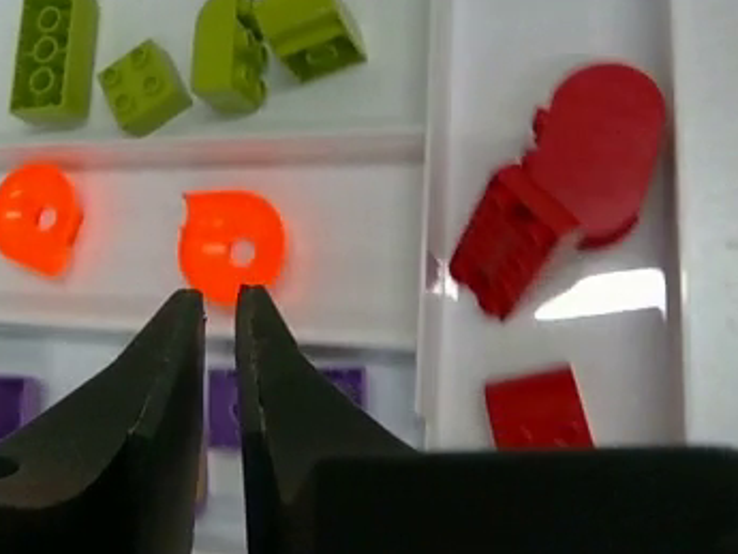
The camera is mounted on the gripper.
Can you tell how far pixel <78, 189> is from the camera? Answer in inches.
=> 15.1 in.
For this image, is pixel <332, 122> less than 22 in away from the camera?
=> Yes.
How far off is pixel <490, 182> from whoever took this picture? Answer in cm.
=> 28.8 cm.
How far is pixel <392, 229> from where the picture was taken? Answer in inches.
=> 13.5 in.
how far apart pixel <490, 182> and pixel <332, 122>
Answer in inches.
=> 3.7 in.
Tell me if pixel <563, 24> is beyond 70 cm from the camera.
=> No.
